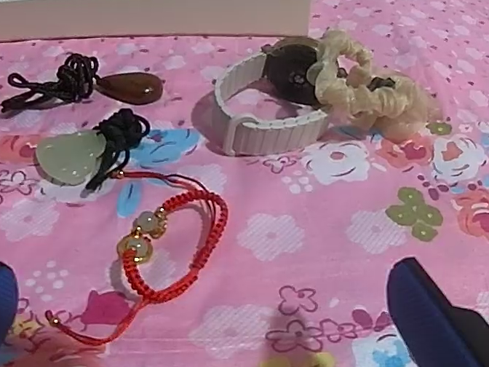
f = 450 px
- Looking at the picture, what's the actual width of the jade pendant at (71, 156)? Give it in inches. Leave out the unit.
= 1.2
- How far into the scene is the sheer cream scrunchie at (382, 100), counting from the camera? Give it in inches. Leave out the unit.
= 8.6
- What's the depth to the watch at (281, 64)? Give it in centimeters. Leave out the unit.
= 24.6
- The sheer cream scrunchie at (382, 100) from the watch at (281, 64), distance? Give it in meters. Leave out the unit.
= 0.060
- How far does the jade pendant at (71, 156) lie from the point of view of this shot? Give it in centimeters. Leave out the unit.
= 21.2
